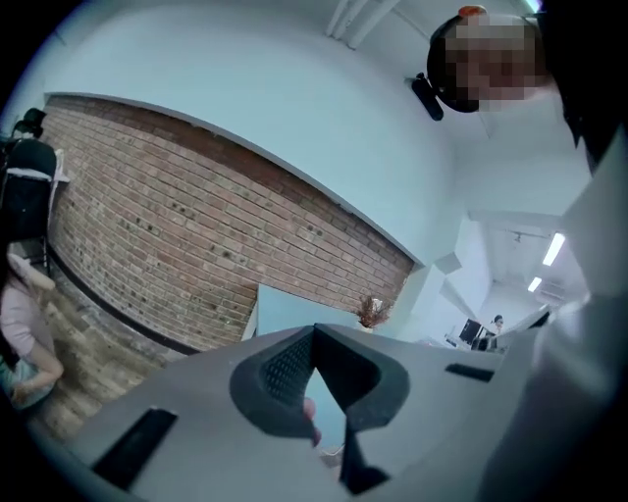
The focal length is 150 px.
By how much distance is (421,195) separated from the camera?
1.06 m

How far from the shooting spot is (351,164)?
80.4cm

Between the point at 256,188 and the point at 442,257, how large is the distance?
63.08 inches

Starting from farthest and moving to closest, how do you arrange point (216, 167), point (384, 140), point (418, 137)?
point (418, 137) > point (384, 140) > point (216, 167)

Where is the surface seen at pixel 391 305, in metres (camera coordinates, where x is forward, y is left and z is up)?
(1.345, -0.790, -0.540)

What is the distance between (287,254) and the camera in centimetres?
91.3

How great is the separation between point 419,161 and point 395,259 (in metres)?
0.91

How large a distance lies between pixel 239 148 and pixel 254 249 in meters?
0.61

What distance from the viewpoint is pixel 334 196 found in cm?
85.4

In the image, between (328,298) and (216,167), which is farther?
(328,298)

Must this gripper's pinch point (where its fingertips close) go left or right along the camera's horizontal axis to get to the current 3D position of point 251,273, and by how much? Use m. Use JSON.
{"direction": "left", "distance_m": 0.377}

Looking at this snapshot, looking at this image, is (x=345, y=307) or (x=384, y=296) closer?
(x=345, y=307)

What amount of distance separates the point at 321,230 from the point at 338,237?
135 mm

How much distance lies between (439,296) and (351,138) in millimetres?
2290

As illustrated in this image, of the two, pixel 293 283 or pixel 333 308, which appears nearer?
pixel 293 283

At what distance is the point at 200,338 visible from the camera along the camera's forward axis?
2.602 feet

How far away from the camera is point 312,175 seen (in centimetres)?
74.3

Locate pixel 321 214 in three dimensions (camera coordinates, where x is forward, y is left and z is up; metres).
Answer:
(0.942, -0.056, 0.246)

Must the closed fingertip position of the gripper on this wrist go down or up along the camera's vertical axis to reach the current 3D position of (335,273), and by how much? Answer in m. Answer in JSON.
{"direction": "down", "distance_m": 0.099}

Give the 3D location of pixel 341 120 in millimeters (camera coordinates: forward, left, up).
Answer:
(729, -182, 819)

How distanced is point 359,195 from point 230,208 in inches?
30.24

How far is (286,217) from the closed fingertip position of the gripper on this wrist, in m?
0.82

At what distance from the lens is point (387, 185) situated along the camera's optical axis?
0.92 m

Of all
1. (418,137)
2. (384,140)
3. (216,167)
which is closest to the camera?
(216,167)

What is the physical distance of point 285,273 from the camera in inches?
36.46

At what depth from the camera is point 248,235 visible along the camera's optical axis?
0.81 metres

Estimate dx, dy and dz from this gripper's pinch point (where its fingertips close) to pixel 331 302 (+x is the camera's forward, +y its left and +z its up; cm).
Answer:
(97.5, -13.2, -33.1)
